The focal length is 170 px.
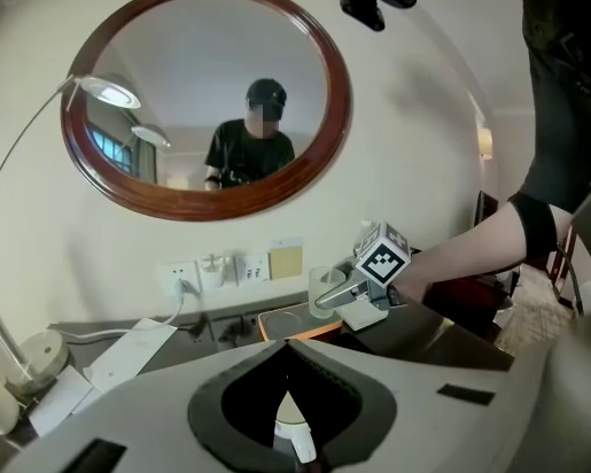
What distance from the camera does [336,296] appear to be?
1.007 ft

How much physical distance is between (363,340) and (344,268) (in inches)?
6.53

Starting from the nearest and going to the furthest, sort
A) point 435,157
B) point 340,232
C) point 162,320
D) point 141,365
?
point 141,365 → point 162,320 → point 340,232 → point 435,157

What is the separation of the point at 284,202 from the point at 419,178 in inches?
27.37

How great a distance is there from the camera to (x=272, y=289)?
493mm

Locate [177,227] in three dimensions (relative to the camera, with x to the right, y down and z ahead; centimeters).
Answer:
(-27.6, -2.4, 35.9)

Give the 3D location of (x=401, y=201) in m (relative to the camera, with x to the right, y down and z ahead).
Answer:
(0.447, -0.154, 0.682)

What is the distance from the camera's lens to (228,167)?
376mm

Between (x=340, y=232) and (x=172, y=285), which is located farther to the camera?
(x=340, y=232)

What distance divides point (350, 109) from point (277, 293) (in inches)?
24.86

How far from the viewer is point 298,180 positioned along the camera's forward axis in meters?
0.441

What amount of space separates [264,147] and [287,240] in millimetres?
251

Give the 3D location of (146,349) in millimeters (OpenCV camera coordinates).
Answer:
(-308, 230, 243)

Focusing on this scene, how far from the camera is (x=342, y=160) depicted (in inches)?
20.39

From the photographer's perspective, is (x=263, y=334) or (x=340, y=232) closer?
(x=263, y=334)

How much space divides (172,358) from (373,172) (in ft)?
2.523

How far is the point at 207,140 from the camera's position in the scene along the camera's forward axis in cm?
34.8

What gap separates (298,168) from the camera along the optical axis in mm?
438

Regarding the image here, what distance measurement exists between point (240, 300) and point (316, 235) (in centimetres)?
29.2

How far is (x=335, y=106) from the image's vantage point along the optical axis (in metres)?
0.454

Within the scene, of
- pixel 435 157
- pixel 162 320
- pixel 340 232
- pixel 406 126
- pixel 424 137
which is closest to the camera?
pixel 162 320

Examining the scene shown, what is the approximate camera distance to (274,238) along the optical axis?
18.46 inches

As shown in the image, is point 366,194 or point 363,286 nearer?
point 363,286
